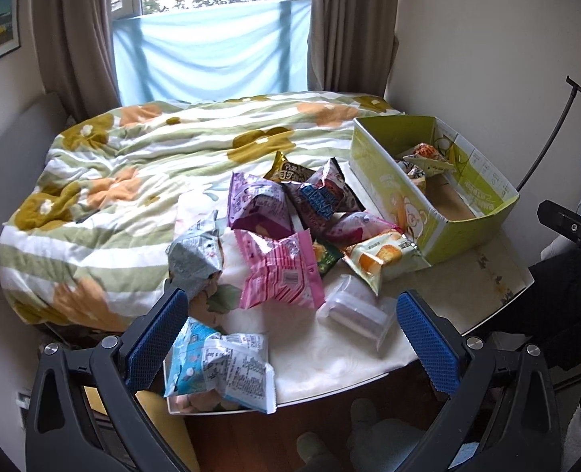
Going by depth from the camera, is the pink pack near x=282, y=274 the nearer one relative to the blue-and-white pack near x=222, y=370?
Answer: no
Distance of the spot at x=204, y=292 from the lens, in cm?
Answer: 37.5 centimeters
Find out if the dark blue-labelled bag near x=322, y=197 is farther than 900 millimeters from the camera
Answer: no
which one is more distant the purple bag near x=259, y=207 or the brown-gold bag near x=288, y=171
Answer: the brown-gold bag
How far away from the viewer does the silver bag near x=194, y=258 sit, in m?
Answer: 0.319 meters
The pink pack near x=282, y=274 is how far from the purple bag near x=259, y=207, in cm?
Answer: 12.5 centimeters
